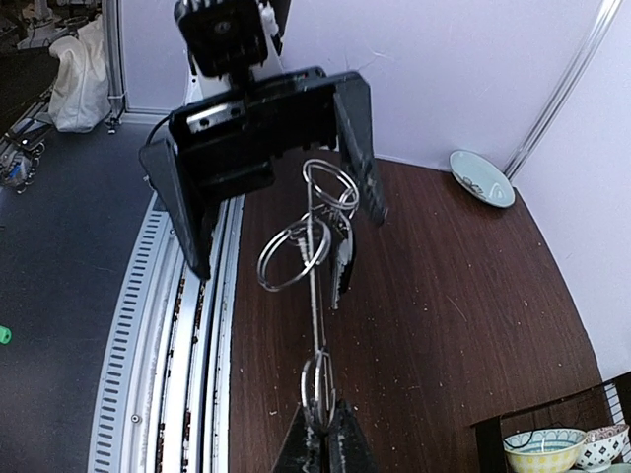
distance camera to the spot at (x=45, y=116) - 55.9 cm
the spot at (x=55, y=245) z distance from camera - 40.2 cm
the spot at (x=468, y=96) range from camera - 68.0 cm
